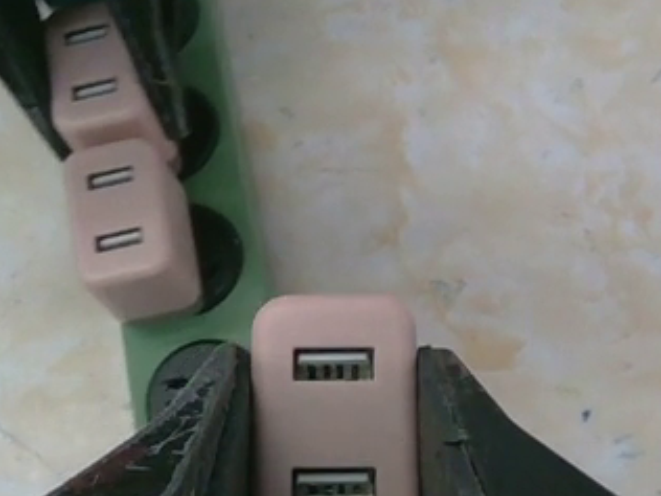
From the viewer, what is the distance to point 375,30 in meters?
0.345

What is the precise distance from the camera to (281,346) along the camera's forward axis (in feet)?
0.446

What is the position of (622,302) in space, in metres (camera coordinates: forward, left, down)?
(0.308, -0.101, 0.019)

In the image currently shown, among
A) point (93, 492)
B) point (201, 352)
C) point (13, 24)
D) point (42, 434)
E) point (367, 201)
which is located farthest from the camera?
point (367, 201)

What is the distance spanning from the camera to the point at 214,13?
1.056 feet

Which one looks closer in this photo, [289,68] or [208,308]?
[208,308]

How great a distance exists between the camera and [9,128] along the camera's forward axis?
334 millimetres

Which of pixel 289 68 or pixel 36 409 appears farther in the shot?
pixel 289 68

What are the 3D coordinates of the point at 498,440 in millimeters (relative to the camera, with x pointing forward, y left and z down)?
(101, -19, 22)

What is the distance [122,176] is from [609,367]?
171 mm

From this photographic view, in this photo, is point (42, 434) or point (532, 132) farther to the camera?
point (532, 132)

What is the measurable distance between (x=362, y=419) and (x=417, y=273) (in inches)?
7.13

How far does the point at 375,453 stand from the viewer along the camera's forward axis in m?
0.134

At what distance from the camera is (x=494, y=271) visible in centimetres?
31.2

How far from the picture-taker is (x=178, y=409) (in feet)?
0.379

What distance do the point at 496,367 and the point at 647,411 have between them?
52 mm

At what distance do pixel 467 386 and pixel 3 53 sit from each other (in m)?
0.164

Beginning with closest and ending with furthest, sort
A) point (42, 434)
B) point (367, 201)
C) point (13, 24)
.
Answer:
1. point (13, 24)
2. point (42, 434)
3. point (367, 201)

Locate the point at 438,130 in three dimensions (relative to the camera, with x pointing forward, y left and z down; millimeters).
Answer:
(331, -40, -43)

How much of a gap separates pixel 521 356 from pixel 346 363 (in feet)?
0.586

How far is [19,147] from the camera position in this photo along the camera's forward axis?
1.088 feet

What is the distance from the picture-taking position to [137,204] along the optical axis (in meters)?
0.237

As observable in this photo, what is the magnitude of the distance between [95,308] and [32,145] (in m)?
0.067
